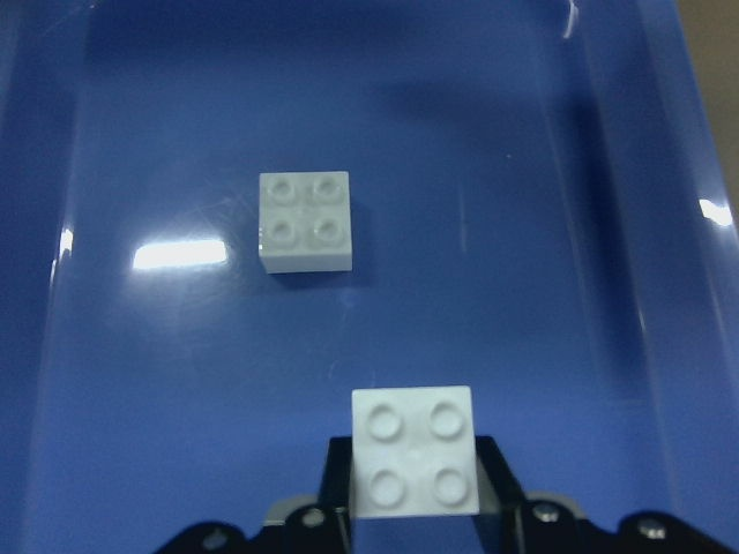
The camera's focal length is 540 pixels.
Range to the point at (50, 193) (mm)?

203 millimeters

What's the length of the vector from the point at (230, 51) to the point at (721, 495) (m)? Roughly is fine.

0.25 meters

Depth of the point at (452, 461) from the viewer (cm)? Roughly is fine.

14 centimeters

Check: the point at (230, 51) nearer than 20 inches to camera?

Yep

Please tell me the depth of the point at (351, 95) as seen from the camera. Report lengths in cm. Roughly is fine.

23 centimeters

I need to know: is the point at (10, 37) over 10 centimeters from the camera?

Yep

